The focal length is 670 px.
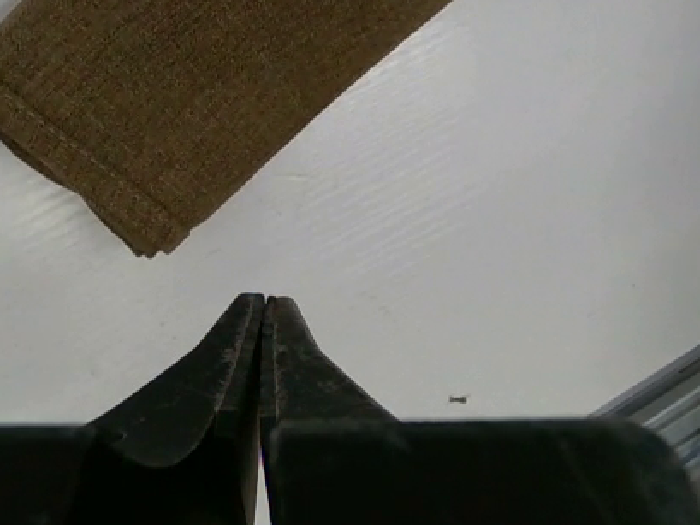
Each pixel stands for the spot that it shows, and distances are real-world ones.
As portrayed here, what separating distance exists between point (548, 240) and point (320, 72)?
0.158m

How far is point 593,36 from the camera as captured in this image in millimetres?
282

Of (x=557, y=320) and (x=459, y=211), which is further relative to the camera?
(x=557, y=320)

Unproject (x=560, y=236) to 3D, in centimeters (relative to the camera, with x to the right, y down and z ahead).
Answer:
(9.9, -1.3, 32.7)

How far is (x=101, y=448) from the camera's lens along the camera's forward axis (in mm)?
36

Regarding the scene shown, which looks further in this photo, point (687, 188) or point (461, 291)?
point (687, 188)

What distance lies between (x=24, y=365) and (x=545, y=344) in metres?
0.252

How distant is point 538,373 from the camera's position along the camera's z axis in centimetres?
36.8

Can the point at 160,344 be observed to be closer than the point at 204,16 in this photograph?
No

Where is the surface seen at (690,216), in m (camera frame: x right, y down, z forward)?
(0.179, -0.025, 0.367)

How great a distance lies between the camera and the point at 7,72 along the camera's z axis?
0.165 m

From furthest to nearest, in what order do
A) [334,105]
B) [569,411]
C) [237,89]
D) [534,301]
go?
[569,411], [534,301], [334,105], [237,89]

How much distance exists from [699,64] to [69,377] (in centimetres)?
30.7

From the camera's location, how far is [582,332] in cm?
37.0

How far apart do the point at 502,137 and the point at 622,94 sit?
6.5 cm

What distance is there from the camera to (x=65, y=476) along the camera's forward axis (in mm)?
32

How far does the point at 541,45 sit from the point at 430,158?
64mm

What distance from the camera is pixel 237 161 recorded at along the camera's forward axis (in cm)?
21.2

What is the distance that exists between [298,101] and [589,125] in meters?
0.149

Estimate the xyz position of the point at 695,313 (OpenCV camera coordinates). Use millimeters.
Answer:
(202, 30, 412)

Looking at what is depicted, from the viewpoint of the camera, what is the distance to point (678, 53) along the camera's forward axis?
1.013 feet

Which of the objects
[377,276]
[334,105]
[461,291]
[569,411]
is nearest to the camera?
[334,105]

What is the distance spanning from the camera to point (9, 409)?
9.33 inches
